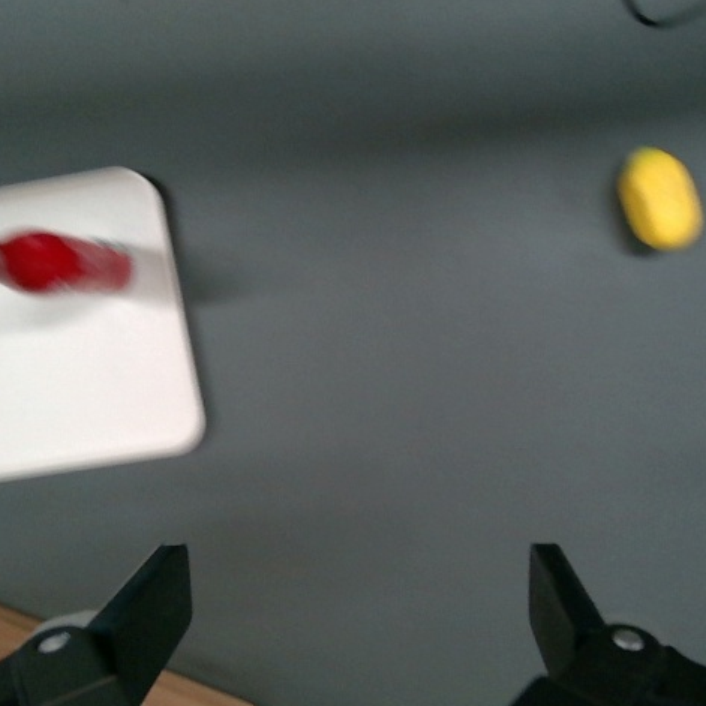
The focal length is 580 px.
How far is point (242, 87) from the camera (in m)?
0.519
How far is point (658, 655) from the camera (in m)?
0.090
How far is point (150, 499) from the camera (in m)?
0.555
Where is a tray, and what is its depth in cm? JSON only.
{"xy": [54, 402], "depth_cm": 54.7}
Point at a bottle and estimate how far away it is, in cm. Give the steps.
Position in the image: (38, 263)
Endpoints: (34, 230), (34, 293)
Size in pixels = 293 - 230 = 63 px
Physical size ≈ 4.4 cm
Distance = focal length * physical size / size in pixels = 580 * 4.4 / 63 = 40.5 cm
